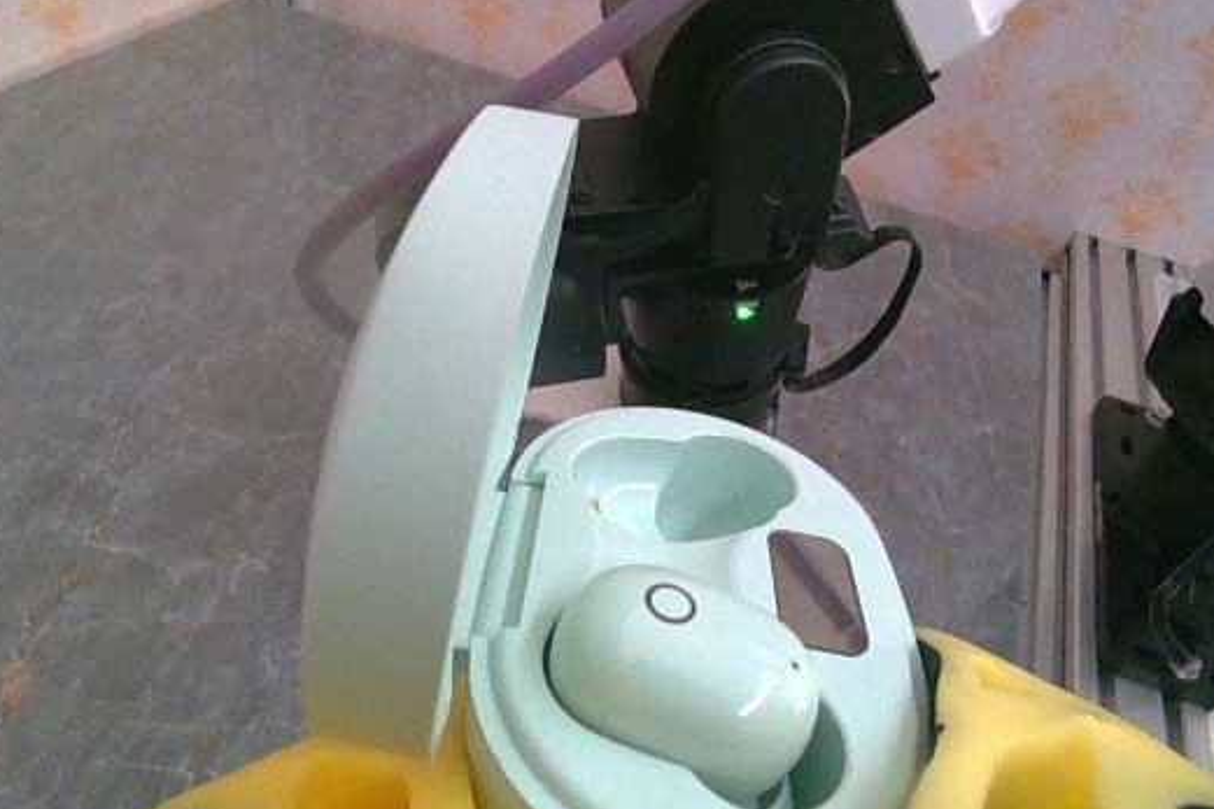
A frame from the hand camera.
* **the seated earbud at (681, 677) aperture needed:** 14 mm
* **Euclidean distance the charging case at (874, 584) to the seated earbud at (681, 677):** 28 mm
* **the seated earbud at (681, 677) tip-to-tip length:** 22 mm
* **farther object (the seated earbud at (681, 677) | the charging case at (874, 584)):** the charging case
